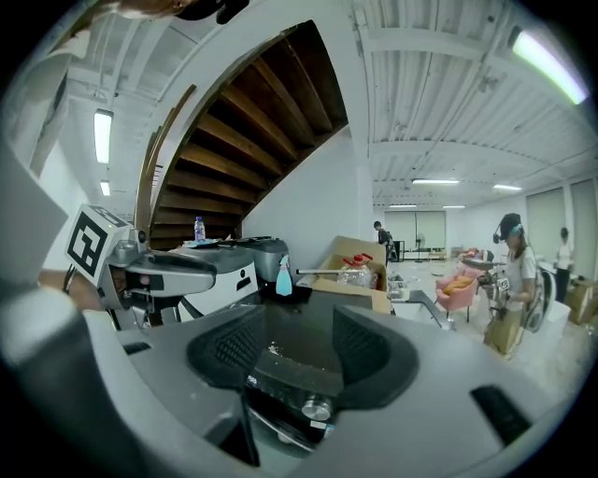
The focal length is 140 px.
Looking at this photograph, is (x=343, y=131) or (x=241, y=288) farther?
(x=343, y=131)

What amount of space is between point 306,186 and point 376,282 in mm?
1323

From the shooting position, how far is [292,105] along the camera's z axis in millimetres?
1009

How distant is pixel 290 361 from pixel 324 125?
6.448ft

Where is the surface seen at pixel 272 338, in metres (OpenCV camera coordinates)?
(-0.079, 0.317, 0.377)

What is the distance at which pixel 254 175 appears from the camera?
5.201ft

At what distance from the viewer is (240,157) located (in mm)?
1255

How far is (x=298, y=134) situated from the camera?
1364 mm

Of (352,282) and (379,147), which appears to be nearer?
(352,282)

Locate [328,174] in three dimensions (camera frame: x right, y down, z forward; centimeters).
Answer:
(36.7, -74.9, 161.4)

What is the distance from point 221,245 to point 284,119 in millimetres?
1240

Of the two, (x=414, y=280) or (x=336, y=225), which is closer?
(x=336, y=225)

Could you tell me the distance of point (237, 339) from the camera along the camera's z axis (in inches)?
2.50

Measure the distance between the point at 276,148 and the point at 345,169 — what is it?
83.5 centimetres

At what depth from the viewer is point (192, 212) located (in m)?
1.52

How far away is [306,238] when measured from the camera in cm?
177.1

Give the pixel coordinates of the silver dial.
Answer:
(316, 407)

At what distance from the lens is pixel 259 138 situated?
1191 millimetres
